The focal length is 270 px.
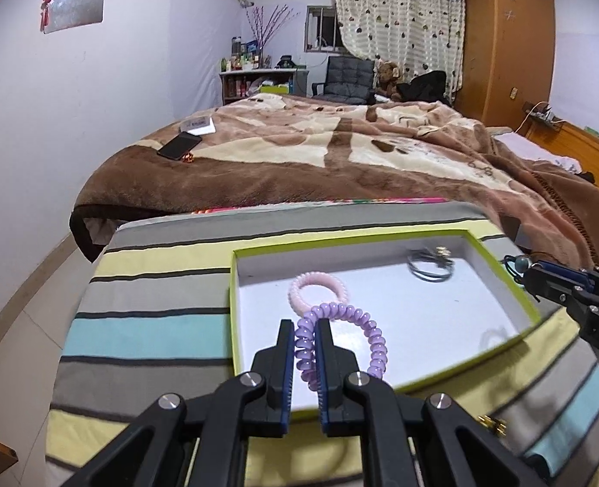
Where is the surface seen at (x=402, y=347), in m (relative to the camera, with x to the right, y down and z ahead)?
(0.086, 0.086, 0.197)

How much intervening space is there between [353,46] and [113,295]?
2.641 m

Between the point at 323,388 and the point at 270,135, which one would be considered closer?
the point at 323,388

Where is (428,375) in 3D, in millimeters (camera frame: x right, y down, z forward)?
(85, 85, 144)

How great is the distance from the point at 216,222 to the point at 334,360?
0.913ft

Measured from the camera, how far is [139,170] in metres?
0.577

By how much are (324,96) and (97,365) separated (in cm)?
241.8

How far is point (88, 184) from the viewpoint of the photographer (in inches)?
22.14

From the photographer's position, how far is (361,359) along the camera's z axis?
19.0cm

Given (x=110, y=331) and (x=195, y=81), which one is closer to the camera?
(x=110, y=331)

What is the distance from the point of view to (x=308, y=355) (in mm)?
117

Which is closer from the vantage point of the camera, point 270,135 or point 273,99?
point 270,135

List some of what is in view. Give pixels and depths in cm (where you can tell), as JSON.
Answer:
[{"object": "lime-edged tray", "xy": [519, 299], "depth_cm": 20.6}, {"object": "purple coil band", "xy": [367, 329]}, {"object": "striped cloth", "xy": [151, 280], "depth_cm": 24.8}]

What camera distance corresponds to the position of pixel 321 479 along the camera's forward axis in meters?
0.117

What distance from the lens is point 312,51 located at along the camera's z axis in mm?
2154

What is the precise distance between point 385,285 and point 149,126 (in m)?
1.834

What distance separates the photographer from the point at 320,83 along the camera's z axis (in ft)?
7.399

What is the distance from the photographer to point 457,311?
0.744 feet
